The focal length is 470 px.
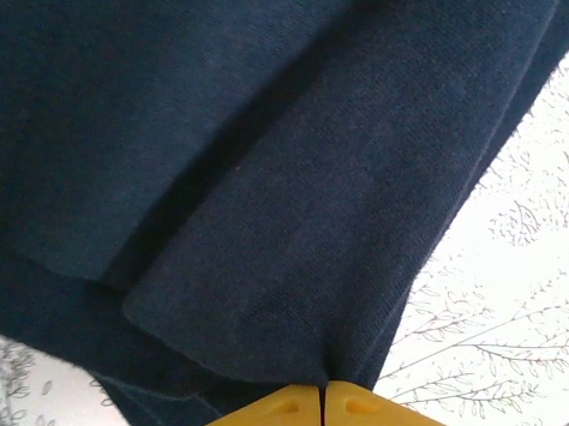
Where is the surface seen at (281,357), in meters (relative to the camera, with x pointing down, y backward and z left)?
(0.035, -0.111, 0.001)

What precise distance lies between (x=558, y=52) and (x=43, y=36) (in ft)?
0.466

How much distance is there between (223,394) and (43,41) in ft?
0.355

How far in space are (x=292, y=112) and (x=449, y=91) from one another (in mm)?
40

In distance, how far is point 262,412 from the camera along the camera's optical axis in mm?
77

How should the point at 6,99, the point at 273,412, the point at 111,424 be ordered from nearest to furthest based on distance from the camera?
the point at 273,412, the point at 6,99, the point at 111,424

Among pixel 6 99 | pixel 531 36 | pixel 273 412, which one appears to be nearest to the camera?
pixel 273 412

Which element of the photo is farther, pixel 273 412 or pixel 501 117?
pixel 501 117

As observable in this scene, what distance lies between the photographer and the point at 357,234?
118 millimetres

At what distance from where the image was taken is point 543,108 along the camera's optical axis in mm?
133

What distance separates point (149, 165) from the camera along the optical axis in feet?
0.438

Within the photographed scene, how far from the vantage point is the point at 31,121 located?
0.138 metres

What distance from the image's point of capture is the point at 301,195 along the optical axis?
0.120m

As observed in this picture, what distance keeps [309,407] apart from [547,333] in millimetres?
108

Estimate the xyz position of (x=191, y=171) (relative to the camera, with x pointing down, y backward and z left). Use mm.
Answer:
(-12, -135, 26)

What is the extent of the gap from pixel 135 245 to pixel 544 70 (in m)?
0.128

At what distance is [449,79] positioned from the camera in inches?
4.55

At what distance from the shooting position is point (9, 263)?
0.142 metres

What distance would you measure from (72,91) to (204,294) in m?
0.067

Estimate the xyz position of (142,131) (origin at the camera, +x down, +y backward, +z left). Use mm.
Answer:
(-22, -131, 39)

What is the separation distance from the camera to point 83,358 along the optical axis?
0.451 ft

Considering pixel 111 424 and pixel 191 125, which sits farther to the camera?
pixel 111 424

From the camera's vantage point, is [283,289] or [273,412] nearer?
[273,412]
